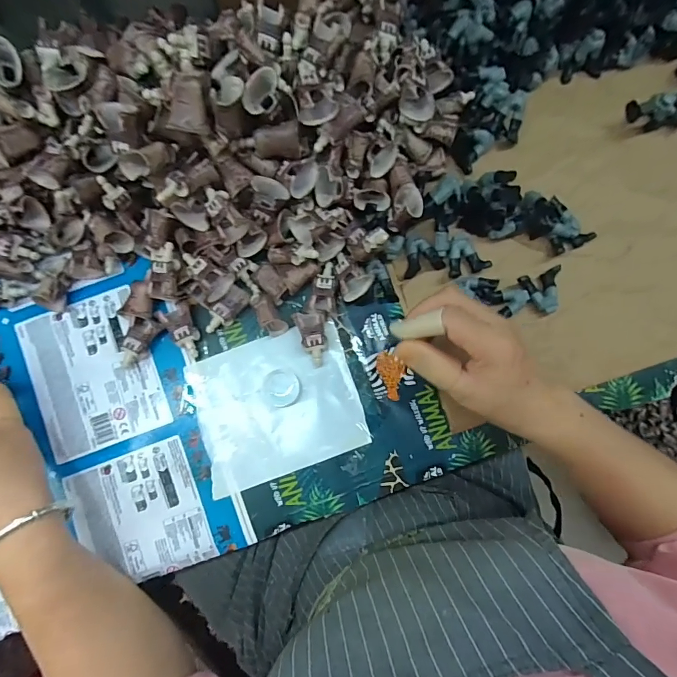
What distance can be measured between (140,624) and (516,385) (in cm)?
34.0

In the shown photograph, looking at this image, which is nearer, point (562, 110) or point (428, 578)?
point (428, 578)

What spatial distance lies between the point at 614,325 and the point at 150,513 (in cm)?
45.0

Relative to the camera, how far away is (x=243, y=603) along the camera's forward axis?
17.32 inches

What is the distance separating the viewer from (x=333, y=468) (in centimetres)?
34.6

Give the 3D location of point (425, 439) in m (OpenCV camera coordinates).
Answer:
(0.078, 0.091, 0.350)

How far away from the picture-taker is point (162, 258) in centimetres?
36.0

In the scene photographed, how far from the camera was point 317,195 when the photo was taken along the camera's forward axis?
35.1 centimetres

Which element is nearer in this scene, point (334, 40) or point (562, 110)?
point (334, 40)

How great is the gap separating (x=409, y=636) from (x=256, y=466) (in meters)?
0.185

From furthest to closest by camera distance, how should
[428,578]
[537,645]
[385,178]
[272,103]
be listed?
[385,178] > [272,103] > [428,578] > [537,645]

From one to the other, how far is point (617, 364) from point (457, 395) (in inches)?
7.14

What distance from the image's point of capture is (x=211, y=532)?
1.132 ft

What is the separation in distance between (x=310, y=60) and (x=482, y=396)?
0.950ft

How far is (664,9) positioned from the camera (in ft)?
1.278

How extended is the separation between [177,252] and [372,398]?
0.703ft

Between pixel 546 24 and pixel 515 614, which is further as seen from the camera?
pixel 546 24

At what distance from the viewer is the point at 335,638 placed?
23.6cm

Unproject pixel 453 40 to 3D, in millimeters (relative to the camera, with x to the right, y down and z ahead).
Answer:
(105, -268, 383)

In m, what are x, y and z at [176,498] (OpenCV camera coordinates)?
(-0.142, 0.143, 0.353)

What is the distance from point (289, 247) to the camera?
35.8cm

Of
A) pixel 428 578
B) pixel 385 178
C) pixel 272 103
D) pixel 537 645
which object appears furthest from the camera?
pixel 385 178

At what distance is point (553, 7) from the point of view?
1.284ft
